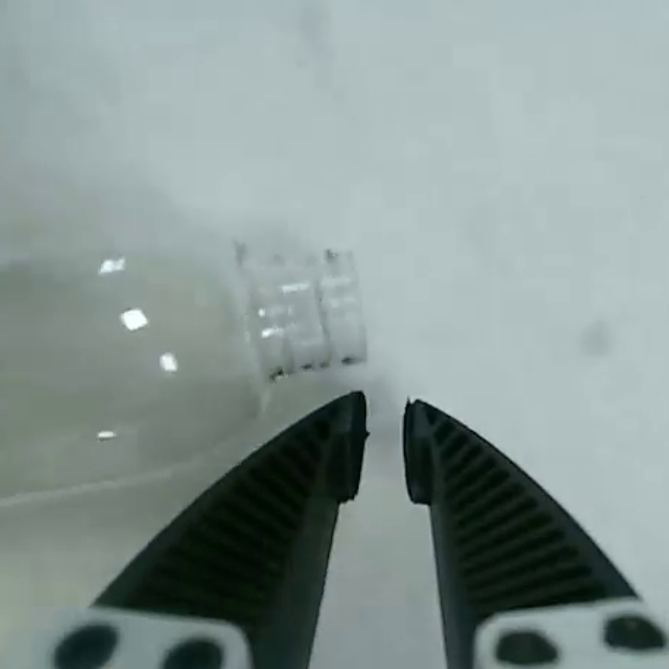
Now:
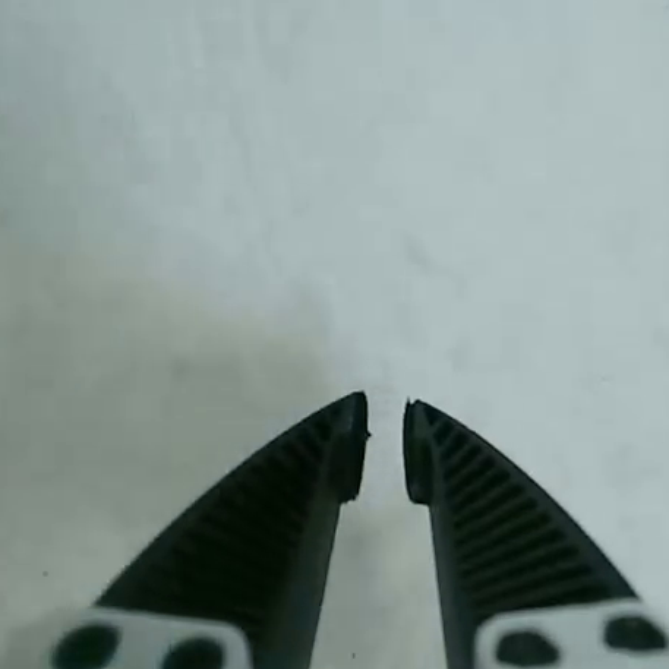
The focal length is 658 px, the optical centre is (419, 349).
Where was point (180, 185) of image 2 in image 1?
out of view
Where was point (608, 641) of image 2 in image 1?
on the gripper
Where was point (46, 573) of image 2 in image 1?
out of view
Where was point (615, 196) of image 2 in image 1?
out of view
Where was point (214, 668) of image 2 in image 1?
on the gripper
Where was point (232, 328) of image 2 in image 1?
out of view
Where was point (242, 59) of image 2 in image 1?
out of view
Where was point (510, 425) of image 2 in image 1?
out of view
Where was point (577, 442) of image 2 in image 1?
out of view
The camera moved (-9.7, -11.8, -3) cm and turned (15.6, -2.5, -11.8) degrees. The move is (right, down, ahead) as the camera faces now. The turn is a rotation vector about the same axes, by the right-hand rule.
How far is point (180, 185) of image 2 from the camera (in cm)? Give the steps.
Same point in image 1: out of view, so can't triangulate
Depth ~ 17.1 cm
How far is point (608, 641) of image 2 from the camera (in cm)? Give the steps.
Same point in image 1: it moves with the camera, so can't triangulate
Depth ~ 7.6 cm
